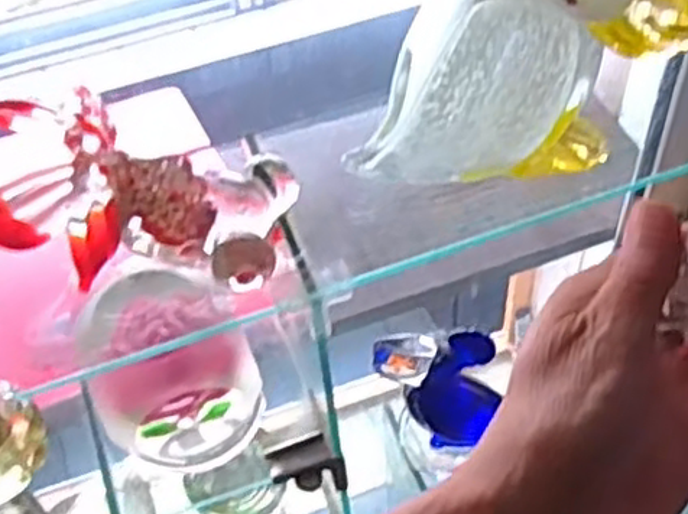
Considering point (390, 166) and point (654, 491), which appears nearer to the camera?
point (654, 491)

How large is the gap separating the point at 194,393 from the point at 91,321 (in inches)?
2.20

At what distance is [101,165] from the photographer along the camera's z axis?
0.337m

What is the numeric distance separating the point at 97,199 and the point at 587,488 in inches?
7.64

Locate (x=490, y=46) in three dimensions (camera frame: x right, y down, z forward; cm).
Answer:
(5.4, -7.7, 34.5)

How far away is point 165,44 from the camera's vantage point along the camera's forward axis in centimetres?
182.1

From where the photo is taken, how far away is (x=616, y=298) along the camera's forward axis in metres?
0.278

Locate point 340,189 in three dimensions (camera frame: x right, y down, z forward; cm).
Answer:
(-0.3, -5.3, 73.9)

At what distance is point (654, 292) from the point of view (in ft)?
0.923

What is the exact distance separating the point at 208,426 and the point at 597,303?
0.233 meters

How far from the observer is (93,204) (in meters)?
0.329

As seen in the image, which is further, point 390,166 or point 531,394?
point 390,166

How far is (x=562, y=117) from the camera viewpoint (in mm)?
363

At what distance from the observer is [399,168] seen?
376mm

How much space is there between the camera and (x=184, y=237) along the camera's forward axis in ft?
1.146

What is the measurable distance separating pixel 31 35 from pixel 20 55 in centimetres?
4.4

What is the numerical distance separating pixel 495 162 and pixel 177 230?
12.7 cm

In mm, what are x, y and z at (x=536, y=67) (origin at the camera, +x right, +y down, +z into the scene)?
(72, -70, 344)

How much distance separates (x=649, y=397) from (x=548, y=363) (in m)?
0.032

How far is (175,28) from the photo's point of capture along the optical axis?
1.807 meters
